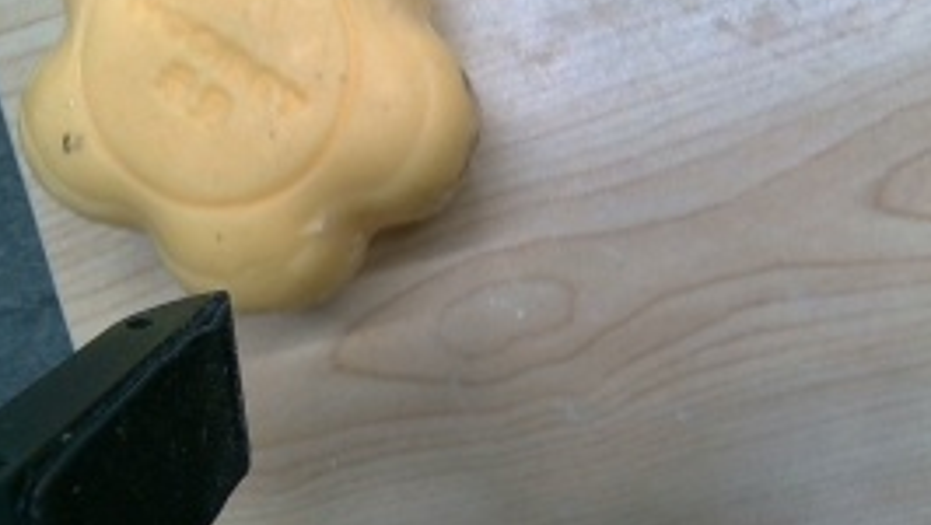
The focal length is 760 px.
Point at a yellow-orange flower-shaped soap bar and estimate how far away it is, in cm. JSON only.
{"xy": [250, 106], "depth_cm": 9.9}
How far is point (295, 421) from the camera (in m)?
0.14
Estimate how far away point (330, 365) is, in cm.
13.8
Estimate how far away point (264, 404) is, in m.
0.14
